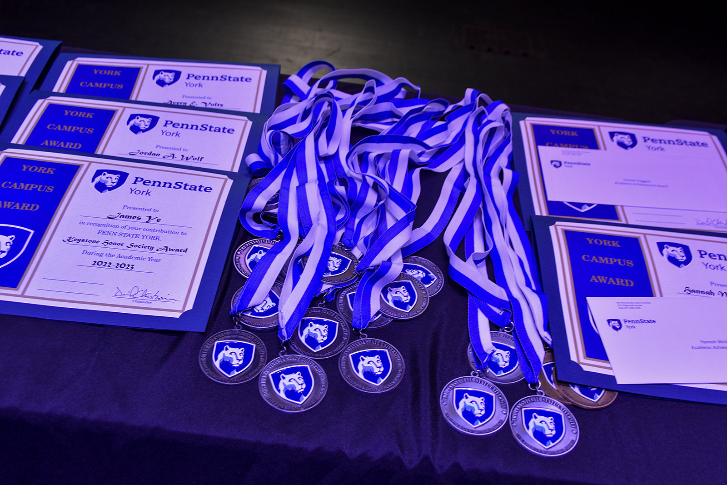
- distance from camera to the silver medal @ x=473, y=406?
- Roughly 556 mm.
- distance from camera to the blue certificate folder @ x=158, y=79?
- Roughly 792 mm.
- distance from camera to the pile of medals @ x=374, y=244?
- Roughly 631 mm.
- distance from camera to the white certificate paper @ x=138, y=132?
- Roughly 714 mm.
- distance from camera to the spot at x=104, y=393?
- Roughly 539 mm.
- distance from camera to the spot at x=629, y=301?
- Roughly 611 mm.
